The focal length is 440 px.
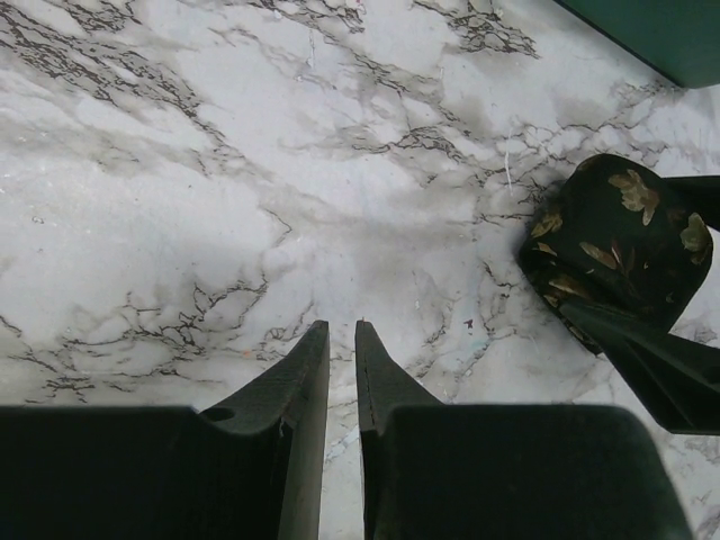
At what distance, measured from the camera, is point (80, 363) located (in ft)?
0.535

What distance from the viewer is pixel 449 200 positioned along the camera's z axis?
241 mm

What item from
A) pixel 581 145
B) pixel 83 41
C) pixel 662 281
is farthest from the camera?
pixel 581 145

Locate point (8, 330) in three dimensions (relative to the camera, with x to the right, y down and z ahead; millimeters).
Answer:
(-124, 19, 152)

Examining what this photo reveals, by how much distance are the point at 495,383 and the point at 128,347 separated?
0.198 meters

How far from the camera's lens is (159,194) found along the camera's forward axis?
173 millimetres

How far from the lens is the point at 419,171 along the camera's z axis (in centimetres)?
23.1

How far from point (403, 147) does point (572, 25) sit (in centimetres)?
16.0

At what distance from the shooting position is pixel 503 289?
0.263 m

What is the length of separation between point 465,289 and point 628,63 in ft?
0.709

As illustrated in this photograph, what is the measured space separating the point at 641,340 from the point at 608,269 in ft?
0.123

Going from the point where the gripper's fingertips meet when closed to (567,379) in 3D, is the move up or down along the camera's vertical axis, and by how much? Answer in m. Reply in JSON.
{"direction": "down", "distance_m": 0.052}

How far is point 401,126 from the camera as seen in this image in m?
0.224

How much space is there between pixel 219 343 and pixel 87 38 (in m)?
0.125

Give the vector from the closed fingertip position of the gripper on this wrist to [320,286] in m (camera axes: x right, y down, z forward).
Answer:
(-0.014, -0.014, 0.058)

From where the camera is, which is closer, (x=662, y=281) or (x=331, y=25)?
(x=331, y=25)

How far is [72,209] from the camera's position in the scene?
0.159 m

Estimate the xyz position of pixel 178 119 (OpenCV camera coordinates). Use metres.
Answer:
(-0.074, -0.062, 0.175)

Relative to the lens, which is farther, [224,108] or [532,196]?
[532,196]

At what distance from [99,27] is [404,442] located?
0.193 m

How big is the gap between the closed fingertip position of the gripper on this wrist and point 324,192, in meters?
0.082

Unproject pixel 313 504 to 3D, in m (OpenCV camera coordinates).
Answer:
(-0.012, 0.053, 0.102)

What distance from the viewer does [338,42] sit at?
0.206 metres

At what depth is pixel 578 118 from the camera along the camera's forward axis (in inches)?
11.39

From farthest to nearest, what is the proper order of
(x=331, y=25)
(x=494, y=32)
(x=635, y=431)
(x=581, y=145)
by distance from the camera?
(x=581, y=145)
(x=494, y=32)
(x=331, y=25)
(x=635, y=431)

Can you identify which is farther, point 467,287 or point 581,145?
point 581,145

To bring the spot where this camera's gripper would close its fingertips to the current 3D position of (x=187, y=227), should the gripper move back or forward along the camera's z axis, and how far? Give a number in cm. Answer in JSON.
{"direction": "forward", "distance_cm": 2.9}
